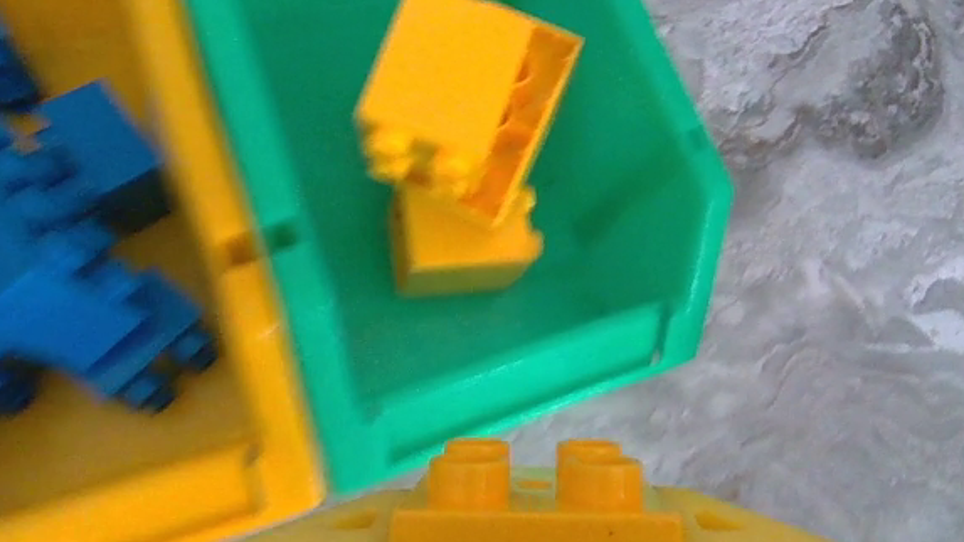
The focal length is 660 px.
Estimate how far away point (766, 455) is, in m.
0.25
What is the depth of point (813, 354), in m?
0.27
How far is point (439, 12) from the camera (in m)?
0.16
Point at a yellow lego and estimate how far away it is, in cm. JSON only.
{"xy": [465, 86], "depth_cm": 15.8}
